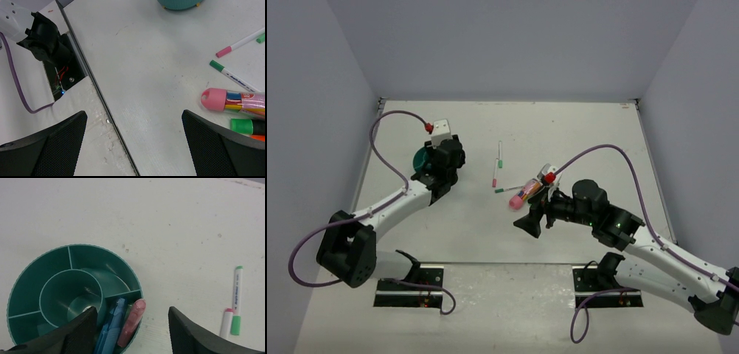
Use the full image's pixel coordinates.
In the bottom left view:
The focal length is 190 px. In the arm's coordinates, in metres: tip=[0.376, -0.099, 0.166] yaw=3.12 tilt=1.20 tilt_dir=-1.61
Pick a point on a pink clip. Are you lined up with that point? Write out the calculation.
Pink clip: pixel (132, 322)
Where the gripper would land, going straight down: (129, 332)
Error right in the picture ≈ 0.003 m
Error up in the picture ≈ 0.009 m
Picture right, in the arm's axes = (cos(yaw), sin(yaw)) = (cos(3.12), sin(3.12)) = (-1.000, 0.022)
Picture up, in the arm's axes = (-sin(yaw), cos(yaw)) = (-0.022, -1.000)
Move = error right * picture right + error up * picture up = 0.003 * (-1.000, 0.022) + 0.009 * (-0.022, -1.000) = (-0.003, -0.009) m
Target = tip + move = (0.376, -0.099) + (-0.003, -0.009) = (0.373, -0.108) m
Length of the move = sqrt((-0.003)^2 + (-0.009)^2) = 0.009 m
Lined up (within 0.02 m)? 0.009 < 0.02, so yes
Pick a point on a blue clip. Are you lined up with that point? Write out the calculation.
Blue clip: pixel (110, 330)
Where the gripper would land, going straight down: (129, 332)
Error right in the picture ≈ -0.022 m
Error up in the picture ≈ 0.006 m
Picture right, in the arm's axes = (cos(yaw), sin(yaw)) = (cos(3.12), sin(3.12)) = (-1.000, 0.022)
Picture up, in the arm's axes = (-sin(yaw), cos(yaw)) = (-0.022, -1.000)
Move = error right * picture right + error up * picture up = -0.022 * (-1.000, 0.022) + 0.006 * (-0.022, -1.000) = (0.022, -0.006) m
Target = tip + move = (0.376, -0.099) + (0.022, -0.006) = (0.398, -0.105) m
Length of the move = sqrt(0.022^2 + (-0.006)^2) = 0.023 m
Lined up (within 0.02 m)? 0.023 >= 0.02, so no
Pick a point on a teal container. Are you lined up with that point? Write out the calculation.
Teal container: pixel (30, 276)
Where the gripper would land, going straight down: (129, 332)
Error right in the picture ≈ -0.123 m
Error up in the picture ≈ 0.069 m
Picture right, in the arm's axes = (cos(yaw), sin(yaw)) = (cos(3.12), sin(3.12)) = (-1.000, 0.022)
Picture up, in the arm's axes = (-sin(yaw), cos(yaw)) = (-0.022, -1.000)
Move = error right * picture right + error up * picture up = -0.123 * (-1.000, 0.022) + 0.069 * (-0.022, -1.000) = (0.121, -0.072) m
Target = tip + move = (0.376, -0.099) + (0.121, -0.072) = (0.497, -0.171) m
Length of the move = sqrt(0.121^2 + (-0.072)^2) = 0.141 m
Lined up (within 0.02 m)? 0.141 >= 0.02, so no
